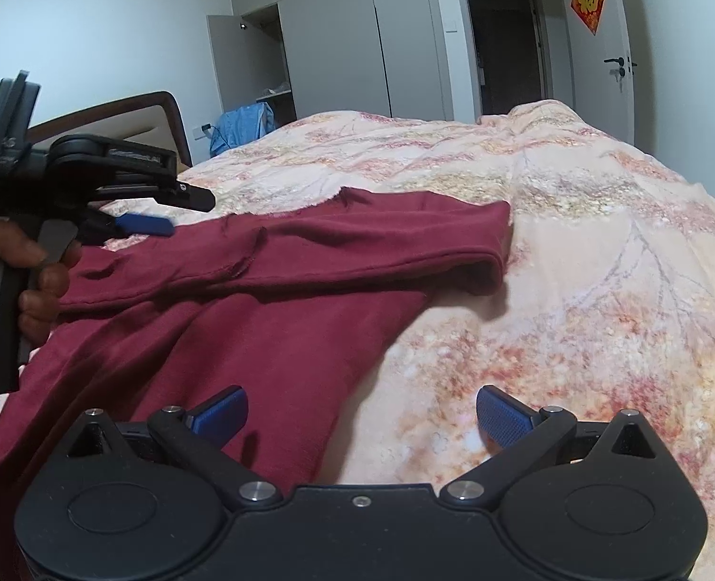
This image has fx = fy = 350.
Input: Does the spot at column 131, row 108 appear closer to the camera than the spot at column 614, row 154 in this picture?
1: No 2: Yes
Output: 1
Input: depth from camera for the spot at column 527, row 128
1: 1.59 m 2: 2.93 m 3: 0.86 m
Output: 3
Input: Q: distance between the spot at column 575, row 75 and the spot at column 559, row 80?
1: 0.55 m 2: 5.76 m 3: 2.63 m 4: 1.20 m
Output: 4
Input: How much distance separates the camera from the spot at column 559, row 80?
1: 2.84 m 2: 5.84 m
Output: 1
Input: Work out how far the spot at column 404, row 81 is from the camera's viewpoint.
1: 3.61 m 2: 2.42 m
Output: 2
